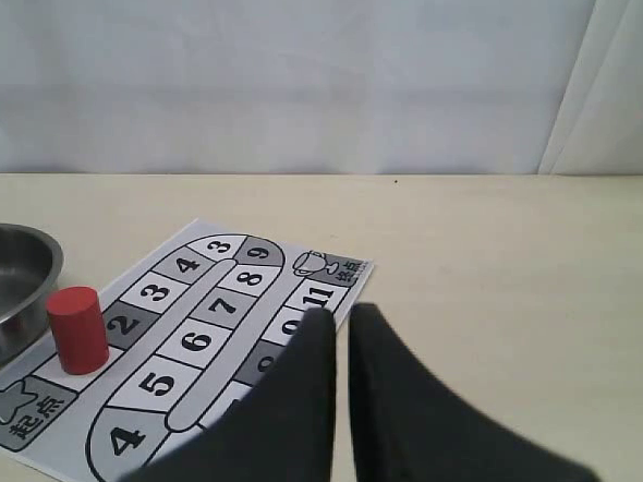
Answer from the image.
proximity winner the point at <67, 214> vs the board at <196, 340> - the board at <196, 340>
proximity winner the point at <337, 141> vs the point at <263, 419> - the point at <263, 419>
proximity winner the point at <68, 289> vs the point at <96, 64> - the point at <68, 289>
